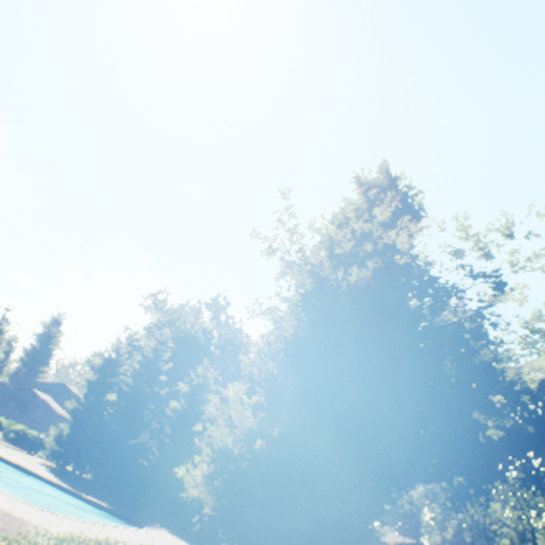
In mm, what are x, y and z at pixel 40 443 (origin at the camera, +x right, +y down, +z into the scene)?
(-22115, 16472, 47876)

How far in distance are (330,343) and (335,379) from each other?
1.87m

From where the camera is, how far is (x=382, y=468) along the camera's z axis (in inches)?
1042

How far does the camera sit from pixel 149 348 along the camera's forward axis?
46.0 meters

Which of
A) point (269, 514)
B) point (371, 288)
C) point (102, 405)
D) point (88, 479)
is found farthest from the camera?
point (102, 405)

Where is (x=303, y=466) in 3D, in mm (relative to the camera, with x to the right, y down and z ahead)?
(1442, 9382, 24698)

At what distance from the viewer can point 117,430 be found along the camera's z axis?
4181 cm

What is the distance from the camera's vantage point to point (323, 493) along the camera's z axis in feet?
80.3

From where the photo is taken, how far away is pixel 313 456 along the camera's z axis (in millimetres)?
23508

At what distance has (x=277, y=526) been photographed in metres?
23.4

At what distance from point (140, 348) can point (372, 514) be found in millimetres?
41468

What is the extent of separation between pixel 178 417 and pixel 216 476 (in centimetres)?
1554

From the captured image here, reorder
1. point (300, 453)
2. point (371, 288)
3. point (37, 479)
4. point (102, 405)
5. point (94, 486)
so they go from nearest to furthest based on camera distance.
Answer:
point (300, 453) < point (371, 288) < point (37, 479) < point (94, 486) < point (102, 405)

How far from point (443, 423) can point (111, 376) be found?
30.8 m

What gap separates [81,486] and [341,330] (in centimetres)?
2293

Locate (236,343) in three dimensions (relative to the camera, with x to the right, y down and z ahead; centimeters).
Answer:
(-489, 962, 6830)

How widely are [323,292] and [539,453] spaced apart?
29744 millimetres

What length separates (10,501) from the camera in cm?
2093

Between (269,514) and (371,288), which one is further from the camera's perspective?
(371,288)

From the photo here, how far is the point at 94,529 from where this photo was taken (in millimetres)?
22110

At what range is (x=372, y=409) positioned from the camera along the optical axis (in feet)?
85.2

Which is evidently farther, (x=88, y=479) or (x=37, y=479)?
(x=88, y=479)

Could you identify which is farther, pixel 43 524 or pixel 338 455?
pixel 338 455
